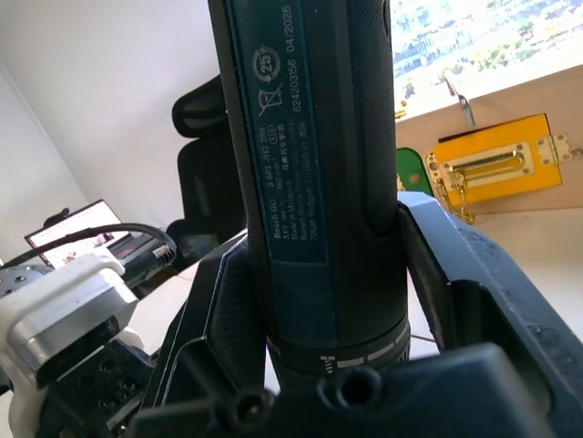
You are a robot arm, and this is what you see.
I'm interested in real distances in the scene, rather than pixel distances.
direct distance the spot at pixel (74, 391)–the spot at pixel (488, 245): 163 millimetres
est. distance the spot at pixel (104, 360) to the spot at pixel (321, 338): 122 millimetres
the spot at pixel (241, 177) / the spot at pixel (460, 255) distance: 44 millimetres
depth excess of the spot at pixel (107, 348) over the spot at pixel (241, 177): 83 millimetres
